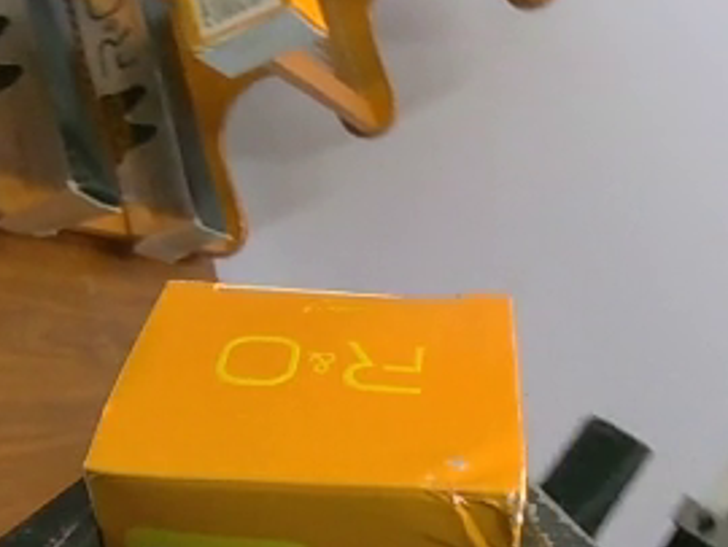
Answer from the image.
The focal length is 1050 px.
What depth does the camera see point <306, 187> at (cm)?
84.6 cm
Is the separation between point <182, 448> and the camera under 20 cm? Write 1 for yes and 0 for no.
1
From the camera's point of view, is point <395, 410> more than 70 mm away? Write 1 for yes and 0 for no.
1
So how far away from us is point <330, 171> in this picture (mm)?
841 mm
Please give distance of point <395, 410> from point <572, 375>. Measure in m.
0.663 m
